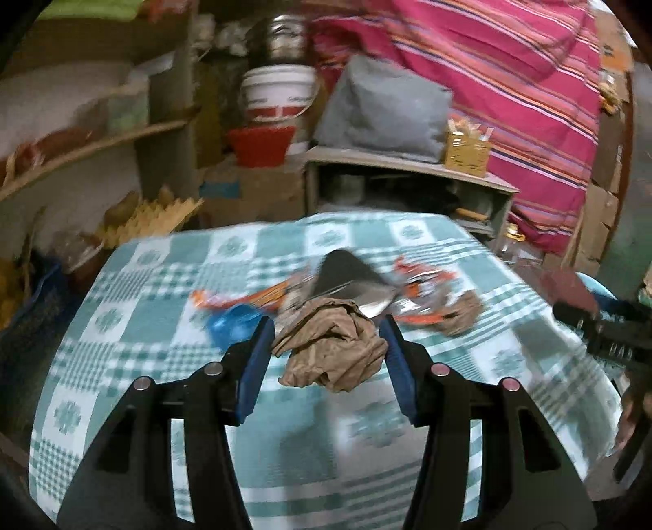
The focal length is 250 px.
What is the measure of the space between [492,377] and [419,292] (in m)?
0.131

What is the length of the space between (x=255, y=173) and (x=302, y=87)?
0.438 m

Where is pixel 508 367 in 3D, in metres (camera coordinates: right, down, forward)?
(0.200, 0.118, 0.203)

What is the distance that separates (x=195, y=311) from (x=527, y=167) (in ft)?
4.834

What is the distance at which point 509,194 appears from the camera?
706 millimetres

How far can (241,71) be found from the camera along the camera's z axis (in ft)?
2.671

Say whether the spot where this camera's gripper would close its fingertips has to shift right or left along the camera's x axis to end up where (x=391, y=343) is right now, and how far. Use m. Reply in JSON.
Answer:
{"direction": "right", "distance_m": 0.028}

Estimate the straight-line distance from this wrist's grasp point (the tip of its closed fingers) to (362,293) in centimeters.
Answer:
10.8

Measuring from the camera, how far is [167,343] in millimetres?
226

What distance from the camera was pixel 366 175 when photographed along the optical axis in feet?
2.956

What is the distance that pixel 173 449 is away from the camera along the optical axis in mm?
133

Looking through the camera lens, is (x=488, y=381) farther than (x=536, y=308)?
No

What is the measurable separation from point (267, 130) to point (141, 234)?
1.546ft

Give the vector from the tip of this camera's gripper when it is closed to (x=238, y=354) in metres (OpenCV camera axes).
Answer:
(-0.032, 0.000, -0.046)

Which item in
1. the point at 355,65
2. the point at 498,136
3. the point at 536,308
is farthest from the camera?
the point at 498,136

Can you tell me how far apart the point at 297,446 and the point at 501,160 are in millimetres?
1342

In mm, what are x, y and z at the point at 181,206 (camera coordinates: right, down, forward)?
(-447, -166, 675)

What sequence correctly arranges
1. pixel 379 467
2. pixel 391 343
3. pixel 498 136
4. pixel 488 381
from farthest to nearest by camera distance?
pixel 498 136 → pixel 488 381 → pixel 379 467 → pixel 391 343

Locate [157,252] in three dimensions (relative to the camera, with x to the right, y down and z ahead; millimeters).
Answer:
(-294, -13, 369)

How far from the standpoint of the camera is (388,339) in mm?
104

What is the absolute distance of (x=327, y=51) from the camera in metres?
0.855

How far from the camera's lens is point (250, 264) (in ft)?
1.174

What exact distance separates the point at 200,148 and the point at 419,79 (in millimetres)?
783

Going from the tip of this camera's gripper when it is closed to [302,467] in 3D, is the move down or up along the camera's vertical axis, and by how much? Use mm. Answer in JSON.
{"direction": "down", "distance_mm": 119}

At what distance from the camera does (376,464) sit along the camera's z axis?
14.1 cm

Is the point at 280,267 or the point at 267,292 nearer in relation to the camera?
the point at 267,292

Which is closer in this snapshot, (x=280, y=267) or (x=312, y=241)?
(x=280, y=267)
